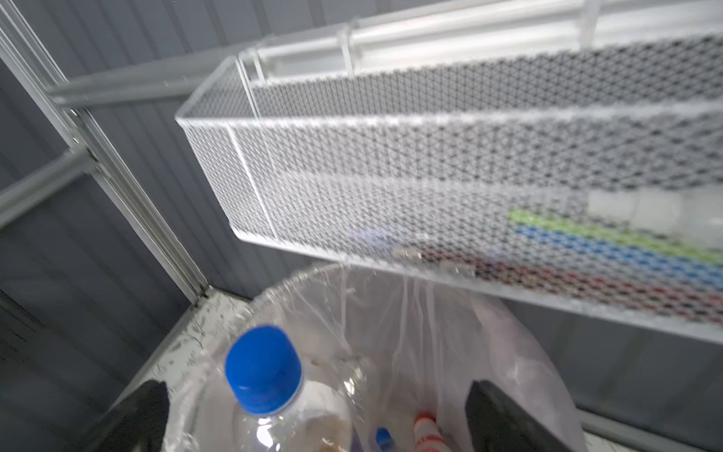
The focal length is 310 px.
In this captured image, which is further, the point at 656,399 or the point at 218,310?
the point at 218,310

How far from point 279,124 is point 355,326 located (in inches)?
9.83

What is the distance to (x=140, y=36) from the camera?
32.4 centimetres

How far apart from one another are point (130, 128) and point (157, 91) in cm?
15.8

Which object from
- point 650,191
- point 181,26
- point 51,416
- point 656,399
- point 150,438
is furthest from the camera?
point 51,416

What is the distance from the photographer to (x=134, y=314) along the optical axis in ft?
1.997

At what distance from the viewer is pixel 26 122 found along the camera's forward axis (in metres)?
0.411

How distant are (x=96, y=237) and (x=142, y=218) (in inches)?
3.46

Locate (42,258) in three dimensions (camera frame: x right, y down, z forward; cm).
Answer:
(-53.7, 5.1, 44.7)

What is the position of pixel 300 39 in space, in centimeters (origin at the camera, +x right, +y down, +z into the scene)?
(-5.0, -14.0, 24.0)

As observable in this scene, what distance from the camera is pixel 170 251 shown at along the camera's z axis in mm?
652

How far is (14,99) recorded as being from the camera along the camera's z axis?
39.5 centimetres

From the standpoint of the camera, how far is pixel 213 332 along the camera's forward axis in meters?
0.620

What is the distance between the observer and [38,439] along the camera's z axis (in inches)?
18.53

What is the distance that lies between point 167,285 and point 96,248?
18.2 centimetres

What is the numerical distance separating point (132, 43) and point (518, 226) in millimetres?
445

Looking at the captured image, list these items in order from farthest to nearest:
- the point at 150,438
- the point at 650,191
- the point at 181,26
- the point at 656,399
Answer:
the point at 656,399
the point at 181,26
the point at 650,191
the point at 150,438

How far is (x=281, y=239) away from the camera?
23.9cm

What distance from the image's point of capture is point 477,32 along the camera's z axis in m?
0.205

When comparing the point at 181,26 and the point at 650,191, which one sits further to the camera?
the point at 181,26

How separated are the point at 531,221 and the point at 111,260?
69.7 centimetres

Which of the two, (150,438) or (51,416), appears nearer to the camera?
(150,438)

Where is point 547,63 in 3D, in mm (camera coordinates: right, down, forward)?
(108, -90, 200)
